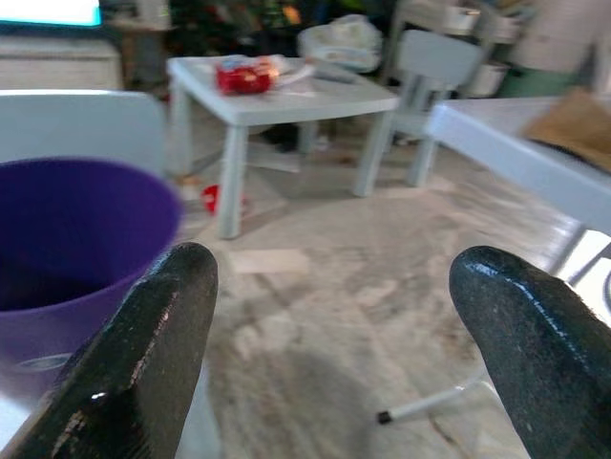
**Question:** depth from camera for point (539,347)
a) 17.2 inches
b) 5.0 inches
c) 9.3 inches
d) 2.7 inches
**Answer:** d) 2.7 inches

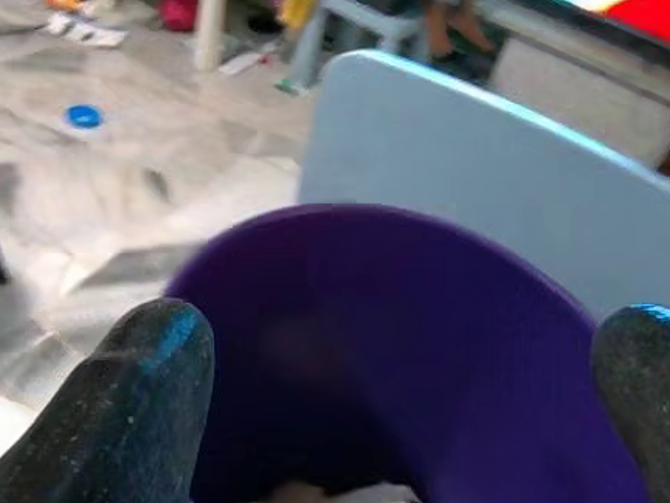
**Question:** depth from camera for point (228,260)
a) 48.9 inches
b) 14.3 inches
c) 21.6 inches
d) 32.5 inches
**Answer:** b) 14.3 inches

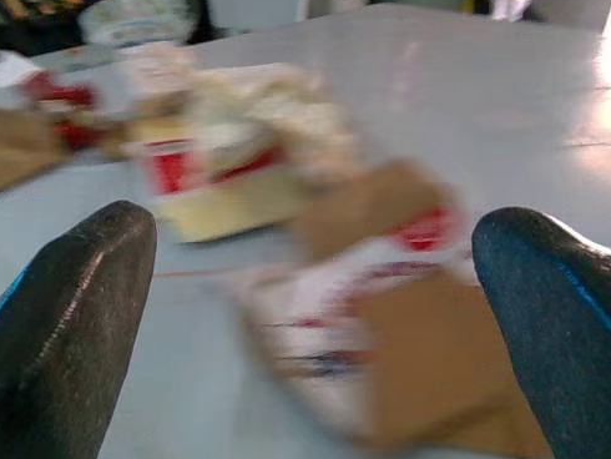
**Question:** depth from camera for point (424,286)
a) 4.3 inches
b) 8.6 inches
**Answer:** b) 8.6 inches

